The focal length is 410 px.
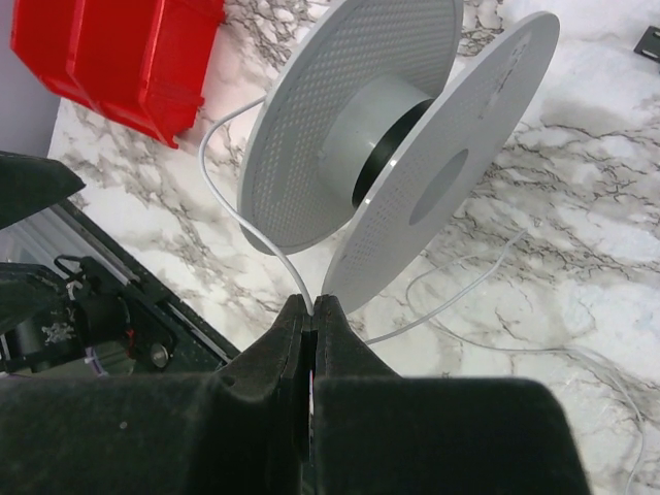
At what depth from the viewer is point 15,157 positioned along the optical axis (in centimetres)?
14.4

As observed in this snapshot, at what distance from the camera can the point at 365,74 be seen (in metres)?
0.212

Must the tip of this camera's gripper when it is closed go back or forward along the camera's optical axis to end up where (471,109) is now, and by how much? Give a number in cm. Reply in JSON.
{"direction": "forward", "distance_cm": 3.0}

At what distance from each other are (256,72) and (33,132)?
41.8 cm

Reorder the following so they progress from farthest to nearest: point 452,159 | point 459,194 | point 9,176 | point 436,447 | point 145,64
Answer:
point 145,64, point 459,194, point 452,159, point 9,176, point 436,447

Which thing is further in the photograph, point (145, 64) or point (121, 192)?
point (121, 192)

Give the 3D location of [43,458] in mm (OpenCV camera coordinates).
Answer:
(-22, 16, 30)

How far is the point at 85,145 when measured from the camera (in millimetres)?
552

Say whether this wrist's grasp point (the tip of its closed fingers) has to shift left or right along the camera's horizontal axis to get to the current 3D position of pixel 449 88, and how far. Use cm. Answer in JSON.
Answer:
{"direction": "right", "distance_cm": 4.9}

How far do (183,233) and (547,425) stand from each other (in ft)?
1.612

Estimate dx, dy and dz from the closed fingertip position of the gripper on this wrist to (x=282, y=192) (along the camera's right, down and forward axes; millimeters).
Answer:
(-22, -52, 79)

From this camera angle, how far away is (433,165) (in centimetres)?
19.3

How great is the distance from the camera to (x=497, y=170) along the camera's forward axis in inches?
12.56

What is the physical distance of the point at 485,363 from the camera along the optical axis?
0.337 m

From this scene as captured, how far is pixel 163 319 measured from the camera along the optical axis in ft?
1.665

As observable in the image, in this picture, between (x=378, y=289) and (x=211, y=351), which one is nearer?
(x=378, y=289)

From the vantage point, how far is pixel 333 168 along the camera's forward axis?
0.234 m

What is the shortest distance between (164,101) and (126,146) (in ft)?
0.483

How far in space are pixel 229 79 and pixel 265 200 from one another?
269mm

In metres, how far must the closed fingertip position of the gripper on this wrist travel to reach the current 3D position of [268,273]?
0.287

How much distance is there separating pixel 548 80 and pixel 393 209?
20.0cm

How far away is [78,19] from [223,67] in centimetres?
14.8

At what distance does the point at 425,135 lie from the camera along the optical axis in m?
0.155

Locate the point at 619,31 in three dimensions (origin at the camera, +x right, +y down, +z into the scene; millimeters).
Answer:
(197, -150, 275)

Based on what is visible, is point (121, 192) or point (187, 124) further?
point (121, 192)

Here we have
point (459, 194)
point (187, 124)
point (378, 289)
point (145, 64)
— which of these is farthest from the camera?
point (187, 124)

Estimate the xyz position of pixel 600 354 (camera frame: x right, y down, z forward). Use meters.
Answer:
(0.200, 0.078, 0.298)
